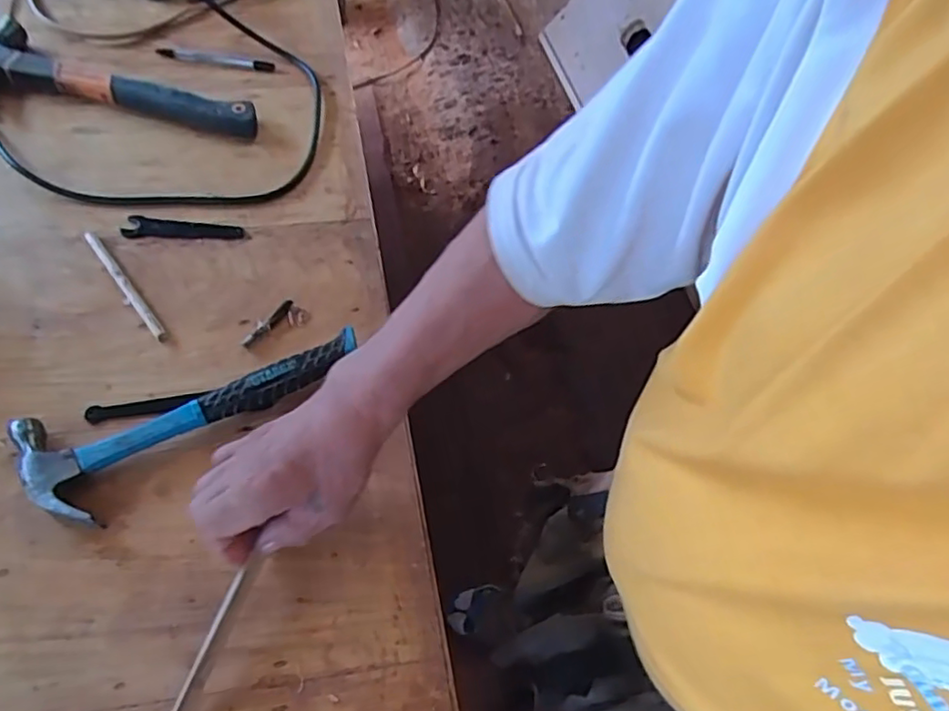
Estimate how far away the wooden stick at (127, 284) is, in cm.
55.3
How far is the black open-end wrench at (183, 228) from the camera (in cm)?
59.6
